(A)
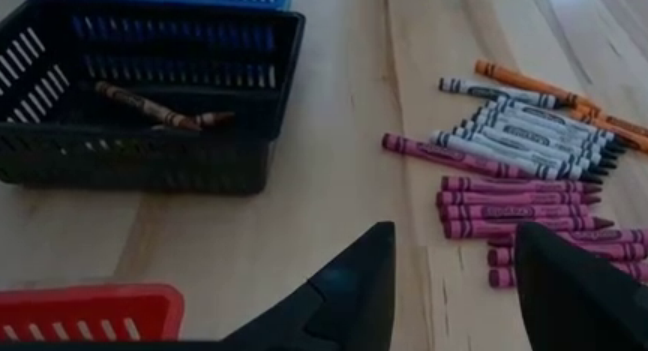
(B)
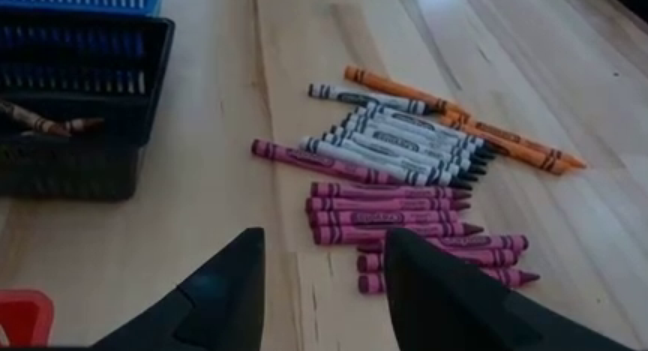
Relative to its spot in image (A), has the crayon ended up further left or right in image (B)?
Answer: left
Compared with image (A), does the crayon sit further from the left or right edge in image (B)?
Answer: right
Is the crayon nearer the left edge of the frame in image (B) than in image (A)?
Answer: yes
